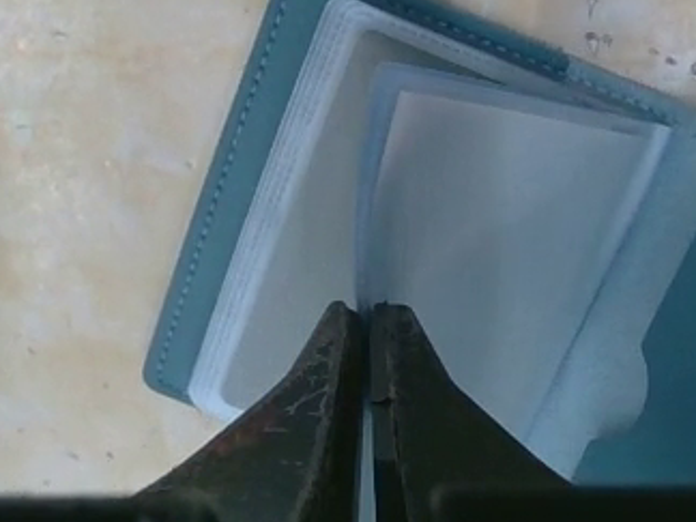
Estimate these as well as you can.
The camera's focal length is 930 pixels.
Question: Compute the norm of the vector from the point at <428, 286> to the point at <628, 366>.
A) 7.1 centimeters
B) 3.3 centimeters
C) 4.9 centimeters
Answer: C

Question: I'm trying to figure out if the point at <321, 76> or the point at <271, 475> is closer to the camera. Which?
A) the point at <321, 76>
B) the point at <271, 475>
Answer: B

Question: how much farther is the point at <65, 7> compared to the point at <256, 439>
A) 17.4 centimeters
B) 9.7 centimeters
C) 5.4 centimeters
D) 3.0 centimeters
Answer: B

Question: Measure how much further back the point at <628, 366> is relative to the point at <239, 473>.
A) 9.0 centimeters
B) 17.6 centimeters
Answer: A

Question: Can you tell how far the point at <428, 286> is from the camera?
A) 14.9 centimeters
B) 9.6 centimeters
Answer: A

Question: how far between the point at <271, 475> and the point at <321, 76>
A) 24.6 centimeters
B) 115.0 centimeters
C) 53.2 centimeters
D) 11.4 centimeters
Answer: D

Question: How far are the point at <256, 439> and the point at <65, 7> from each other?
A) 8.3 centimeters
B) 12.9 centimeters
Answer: B

